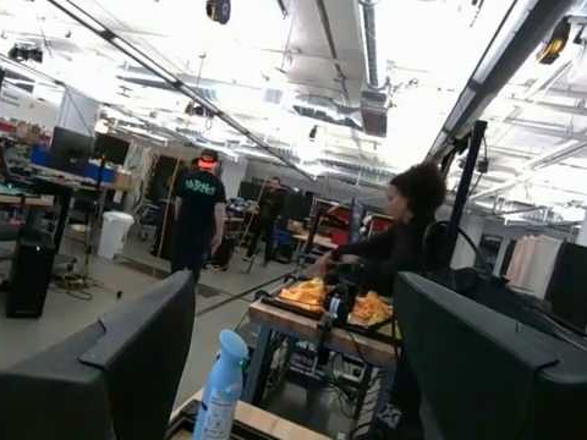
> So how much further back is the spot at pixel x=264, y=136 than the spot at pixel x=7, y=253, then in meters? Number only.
2.57
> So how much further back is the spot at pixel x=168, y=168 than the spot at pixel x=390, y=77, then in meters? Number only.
1.11
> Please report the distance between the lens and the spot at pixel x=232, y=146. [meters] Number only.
5.99
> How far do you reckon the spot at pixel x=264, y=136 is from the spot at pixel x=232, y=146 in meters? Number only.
0.51
